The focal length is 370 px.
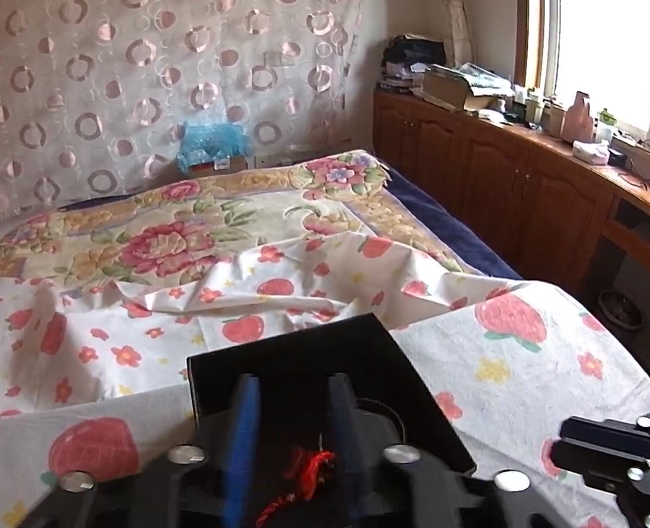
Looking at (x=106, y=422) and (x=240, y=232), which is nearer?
(x=106, y=422)

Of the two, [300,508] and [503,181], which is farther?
[503,181]

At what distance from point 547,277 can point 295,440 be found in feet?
4.566

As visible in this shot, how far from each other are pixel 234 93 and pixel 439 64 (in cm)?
115.4

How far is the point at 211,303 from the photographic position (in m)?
0.724

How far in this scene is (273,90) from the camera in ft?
5.995

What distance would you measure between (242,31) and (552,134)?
1.575m

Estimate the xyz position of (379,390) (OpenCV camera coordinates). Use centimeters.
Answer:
(3.9, 8.7, 24.2)

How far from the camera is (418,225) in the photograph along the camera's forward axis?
105.4 centimetres

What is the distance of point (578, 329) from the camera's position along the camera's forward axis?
31.6 cm

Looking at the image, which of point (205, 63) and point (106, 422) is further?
point (205, 63)

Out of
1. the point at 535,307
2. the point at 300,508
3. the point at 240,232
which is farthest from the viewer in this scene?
the point at 240,232

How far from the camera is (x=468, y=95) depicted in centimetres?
143.2

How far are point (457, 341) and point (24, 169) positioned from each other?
2.108m

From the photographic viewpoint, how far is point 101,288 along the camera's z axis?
0.771 metres

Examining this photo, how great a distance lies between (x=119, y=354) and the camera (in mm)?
529

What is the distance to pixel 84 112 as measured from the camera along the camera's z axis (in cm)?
144.4

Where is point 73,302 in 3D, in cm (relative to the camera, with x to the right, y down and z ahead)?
(-59.9, 8.3, 72.2)

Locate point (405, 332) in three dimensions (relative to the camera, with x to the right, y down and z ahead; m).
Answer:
(0.071, 0.059, 0.312)

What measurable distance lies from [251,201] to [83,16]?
137.3cm

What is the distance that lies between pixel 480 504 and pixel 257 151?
6.781ft

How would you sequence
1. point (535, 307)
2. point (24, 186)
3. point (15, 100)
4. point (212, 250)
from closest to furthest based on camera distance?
point (535, 307)
point (212, 250)
point (15, 100)
point (24, 186)

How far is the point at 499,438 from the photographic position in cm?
22.2
